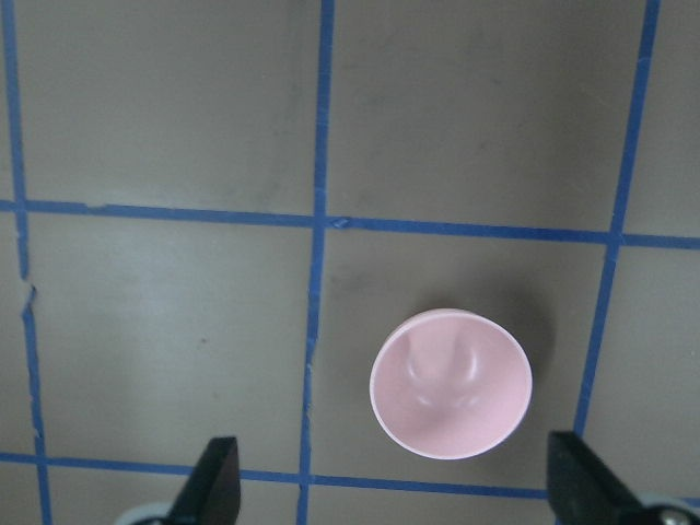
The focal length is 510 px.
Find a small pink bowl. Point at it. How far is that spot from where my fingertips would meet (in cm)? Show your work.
Where the fingertips would meet: pixel (390, 447), depth ≈ 16.0 cm
Small pink bowl: pixel (451, 382), depth ≈ 43.2 cm
Ahead = object depth - fingertip depth = 43.2 - 16.0 = 27.2 cm
Right of the fingertips ≈ 7.3 cm
Down from the fingertips ≈ 4.3 cm
Distance = √(ahead² + right² + down²) = √(27.2² + 7.3² + 4.3²) = 28.5 cm
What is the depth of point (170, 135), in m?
0.40
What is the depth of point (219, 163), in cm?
39.9
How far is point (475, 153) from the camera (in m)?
0.39
